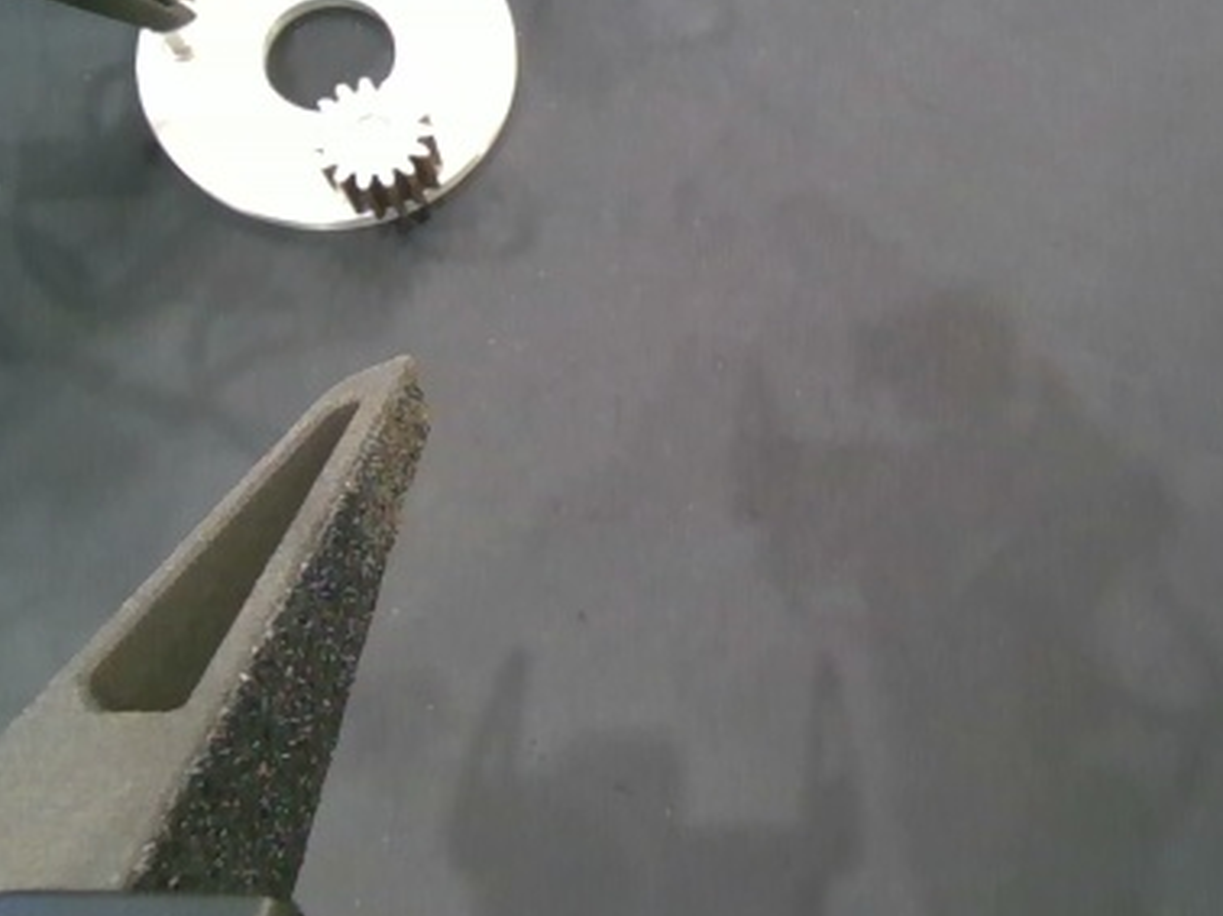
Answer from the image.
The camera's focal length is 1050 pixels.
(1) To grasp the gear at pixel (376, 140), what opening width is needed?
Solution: Close to 3.8 cm.
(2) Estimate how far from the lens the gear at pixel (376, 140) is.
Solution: It's about 36.0 cm away.
